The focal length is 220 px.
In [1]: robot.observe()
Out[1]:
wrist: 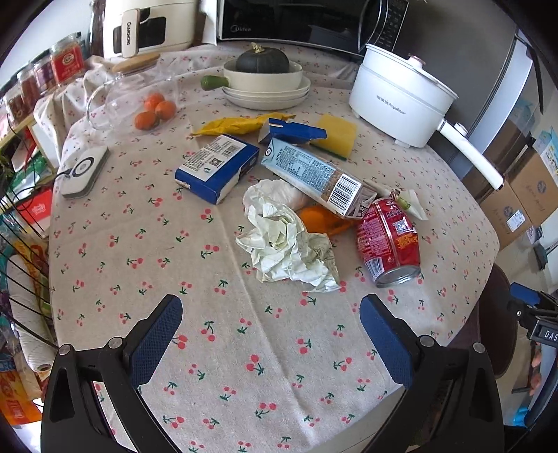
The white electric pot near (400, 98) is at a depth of 29.1 cm.
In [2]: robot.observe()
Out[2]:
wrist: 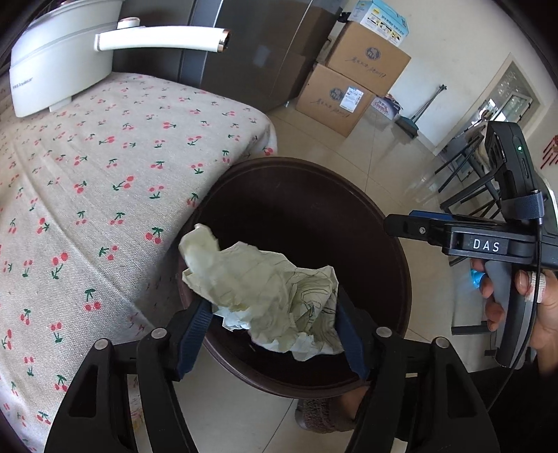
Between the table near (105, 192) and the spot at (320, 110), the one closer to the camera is the table near (105, 192).
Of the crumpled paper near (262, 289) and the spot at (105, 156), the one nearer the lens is the crumpled paper near (262, 289).
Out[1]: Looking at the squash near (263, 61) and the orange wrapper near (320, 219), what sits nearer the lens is the orange wrapper.
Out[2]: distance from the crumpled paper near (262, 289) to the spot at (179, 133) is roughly 16.8 cm
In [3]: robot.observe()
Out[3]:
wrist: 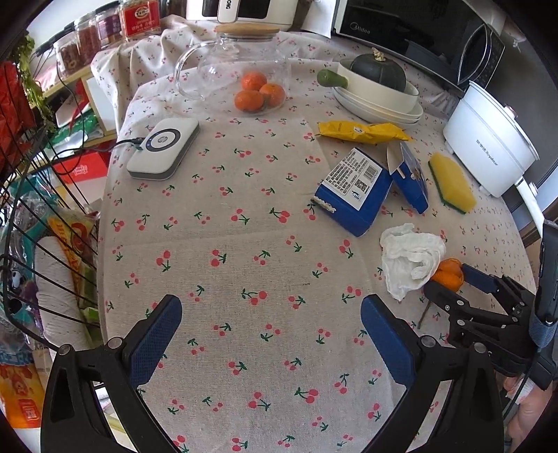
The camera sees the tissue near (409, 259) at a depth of 16.4 cm.
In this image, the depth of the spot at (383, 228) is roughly 19.8 cm.
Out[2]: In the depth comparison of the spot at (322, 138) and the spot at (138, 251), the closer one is the spot at (138, 251).
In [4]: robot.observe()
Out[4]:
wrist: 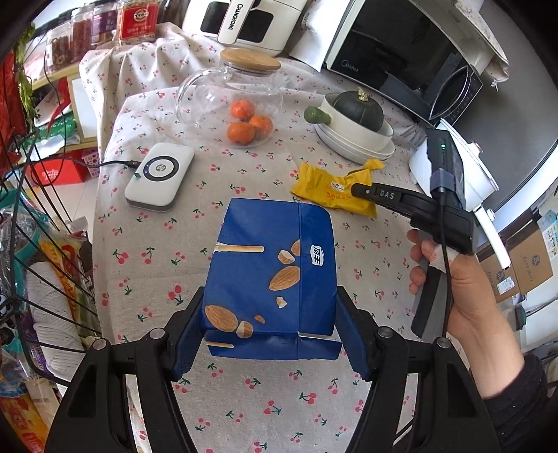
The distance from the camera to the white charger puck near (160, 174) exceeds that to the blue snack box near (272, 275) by 9.8 cm.
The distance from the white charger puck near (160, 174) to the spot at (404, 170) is 51.9 cm.
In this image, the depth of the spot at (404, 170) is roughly 44.4 cm.
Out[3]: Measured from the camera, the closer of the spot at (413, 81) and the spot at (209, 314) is the spot at (209, 314).
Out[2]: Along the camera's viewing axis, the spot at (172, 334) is 7.3 cm out.
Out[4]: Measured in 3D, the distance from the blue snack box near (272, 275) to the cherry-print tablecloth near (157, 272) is 12.2 cm.
